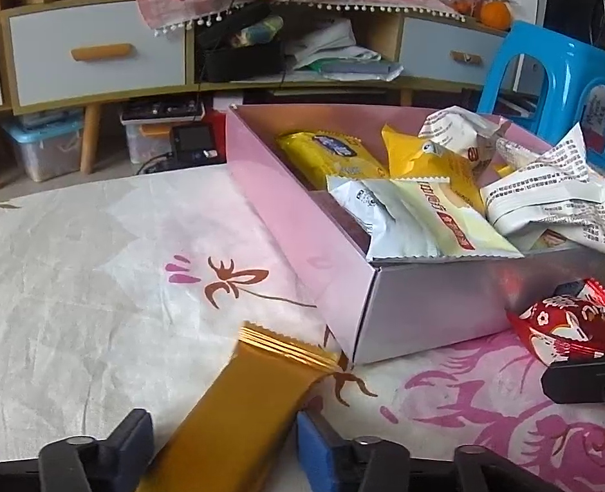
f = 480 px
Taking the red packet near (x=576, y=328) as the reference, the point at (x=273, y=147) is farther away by 6.0 inches.
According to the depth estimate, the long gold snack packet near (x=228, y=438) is 5.5 inches from the camera.
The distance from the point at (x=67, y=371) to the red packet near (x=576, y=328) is 8.3 inches.
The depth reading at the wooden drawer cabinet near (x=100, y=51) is 33.7 inches.
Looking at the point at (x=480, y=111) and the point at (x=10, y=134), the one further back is the point at (x=480, y=111).
